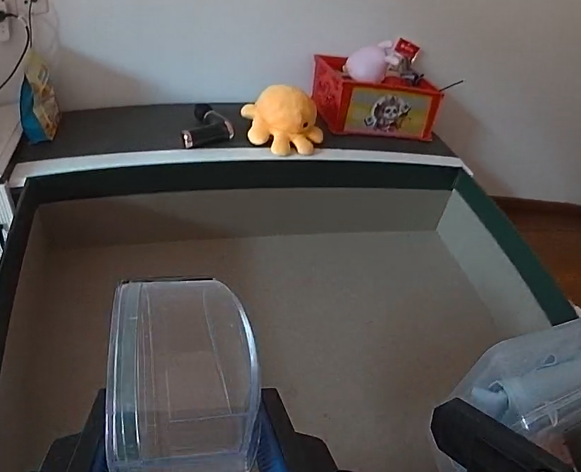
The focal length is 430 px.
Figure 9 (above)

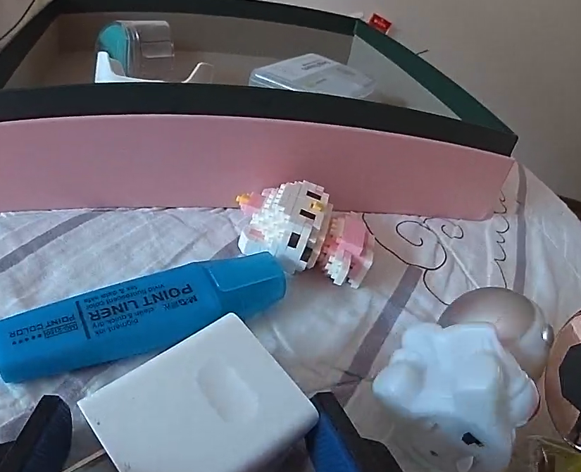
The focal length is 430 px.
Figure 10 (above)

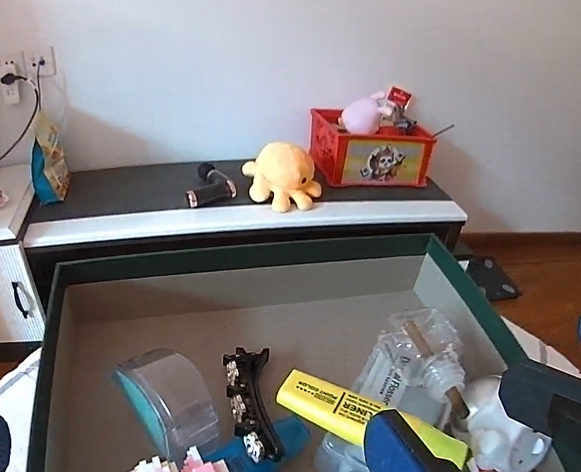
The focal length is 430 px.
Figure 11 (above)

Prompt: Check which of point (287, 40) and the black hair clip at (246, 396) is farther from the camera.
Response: Point (287, 40)

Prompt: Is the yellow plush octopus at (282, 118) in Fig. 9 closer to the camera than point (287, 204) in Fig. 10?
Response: No

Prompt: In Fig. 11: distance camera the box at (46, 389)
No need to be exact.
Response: Roughly 7 inches

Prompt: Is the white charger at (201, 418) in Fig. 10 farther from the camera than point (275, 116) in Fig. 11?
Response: No

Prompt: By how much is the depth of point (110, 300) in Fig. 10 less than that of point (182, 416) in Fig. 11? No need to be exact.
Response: 2 inches

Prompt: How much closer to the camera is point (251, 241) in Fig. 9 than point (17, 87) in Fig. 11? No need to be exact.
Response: 27 inches

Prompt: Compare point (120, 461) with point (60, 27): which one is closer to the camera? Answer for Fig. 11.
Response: Point (120, 461)

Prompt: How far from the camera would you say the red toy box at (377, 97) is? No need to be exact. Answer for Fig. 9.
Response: Roughly 44 inches

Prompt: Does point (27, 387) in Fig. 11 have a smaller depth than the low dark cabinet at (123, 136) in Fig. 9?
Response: Yes

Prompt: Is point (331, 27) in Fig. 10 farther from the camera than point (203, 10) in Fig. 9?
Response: No

